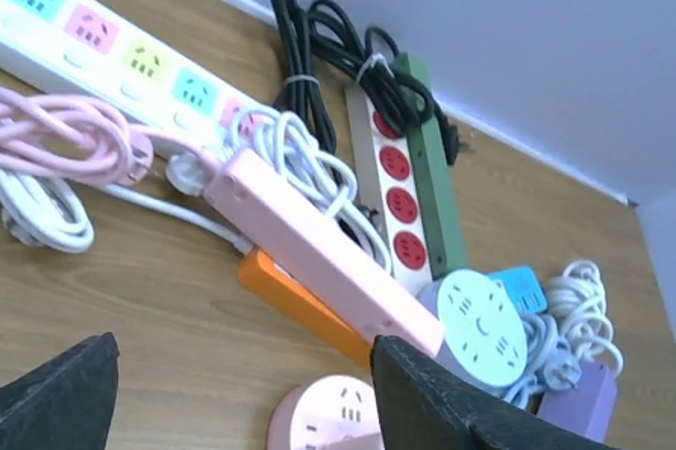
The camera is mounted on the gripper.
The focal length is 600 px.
Estimate the left/right move needed to align the gripper with the orange strip at <302, 306>. In inches, please.
Answer: 1.2 in right
how far forward must the claw go to be level with the long white strip at <84, 32>
In inches, please.
Answer: About 12.2 in
Determine whether the gripper is lined up with the long white strip at <84, 32> to a tolerance of 2 in. Write 1 for yes and 0 for no.
Answer: 0
Looking at the image, how far left or right of the fingertips is the round pink socket at <332, 432> in inches?
Answer: 1.9 in right
Should you shift left or right to be lined up with the pink strip at <317, 250>?
Answer: Right
How far in front of the end effector tip, along its axis, is the round pink socket at <332, 432> in inches?
Answer: About 3.5 in
From the camera, how far is the orange strip at <302, 306> in inches?
Answer: About 17.1 in
How far ahead, along the approach direction, is the pink strip at <317, 250> from the gripper fingers in inches?
Answer: About 7.2 in
